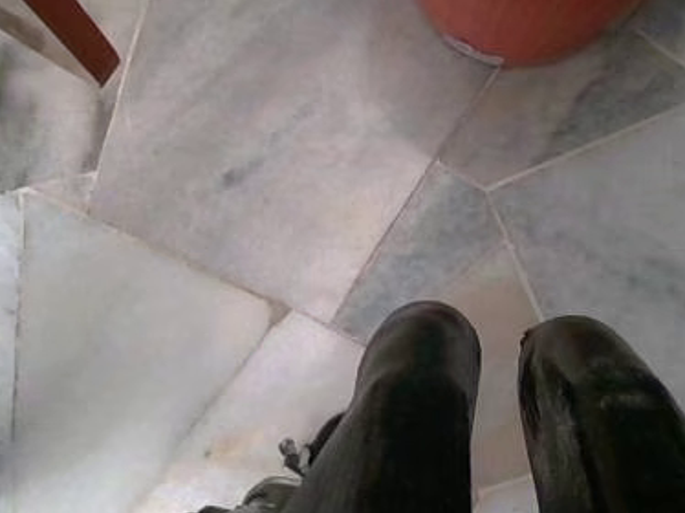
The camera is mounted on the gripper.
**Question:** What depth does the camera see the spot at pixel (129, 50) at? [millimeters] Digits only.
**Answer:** 668

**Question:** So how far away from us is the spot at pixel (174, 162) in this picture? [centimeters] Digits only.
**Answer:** 65.8

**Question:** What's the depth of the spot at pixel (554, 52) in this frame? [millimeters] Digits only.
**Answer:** 596

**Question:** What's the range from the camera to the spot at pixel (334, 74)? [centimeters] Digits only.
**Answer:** 65.8

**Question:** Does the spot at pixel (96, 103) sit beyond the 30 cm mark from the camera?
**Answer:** yes

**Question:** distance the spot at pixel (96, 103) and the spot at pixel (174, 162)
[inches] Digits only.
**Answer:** 3.2

